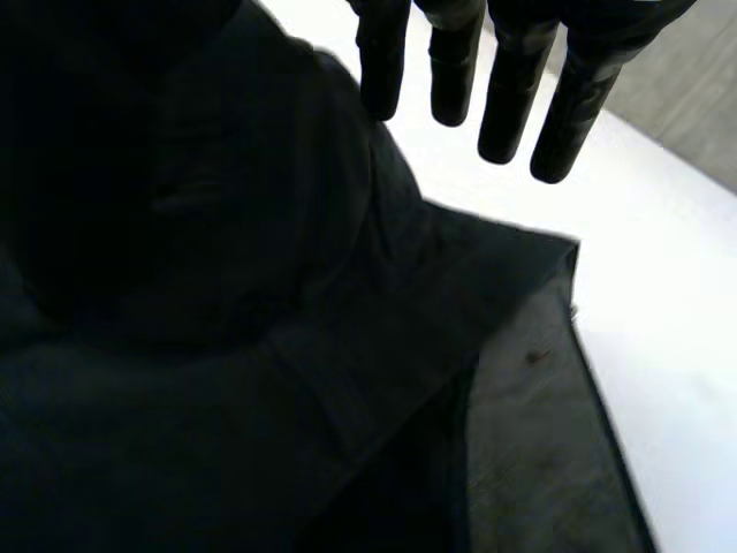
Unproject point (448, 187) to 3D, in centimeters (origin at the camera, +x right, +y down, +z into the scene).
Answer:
(5.1, -5.2, 27.7)

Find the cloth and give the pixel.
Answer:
(230, 346)

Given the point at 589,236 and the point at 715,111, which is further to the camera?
the point at 715,111

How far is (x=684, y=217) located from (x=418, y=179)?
0.251m

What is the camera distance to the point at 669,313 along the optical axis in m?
0.256

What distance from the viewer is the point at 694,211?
39.0 centimetres

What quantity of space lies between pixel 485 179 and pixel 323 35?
0.739 ft

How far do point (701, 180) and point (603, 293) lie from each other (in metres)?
0.325

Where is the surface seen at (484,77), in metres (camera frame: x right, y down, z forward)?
(0.124, -0.203, 0.470)

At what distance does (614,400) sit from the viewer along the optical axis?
19.3 centimetres

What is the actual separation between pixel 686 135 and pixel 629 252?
30.4 centimetres

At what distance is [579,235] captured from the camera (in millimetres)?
286

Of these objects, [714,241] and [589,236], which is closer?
[589,236]

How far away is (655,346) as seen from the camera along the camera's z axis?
229 millimetres

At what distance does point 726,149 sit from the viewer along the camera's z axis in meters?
0.468

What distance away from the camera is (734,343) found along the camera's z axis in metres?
0.255

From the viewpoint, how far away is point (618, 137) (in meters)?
0.476

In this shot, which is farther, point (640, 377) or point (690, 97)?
point (690, 97)
